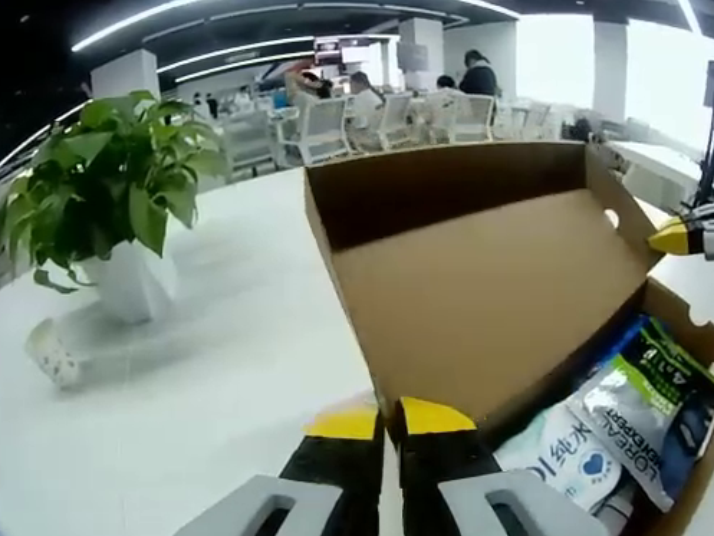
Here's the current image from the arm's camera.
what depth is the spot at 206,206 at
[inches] 28.6
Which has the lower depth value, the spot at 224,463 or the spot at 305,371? spot at 224,463
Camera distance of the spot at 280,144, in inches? 101.7
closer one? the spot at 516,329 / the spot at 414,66 spot at 516,329
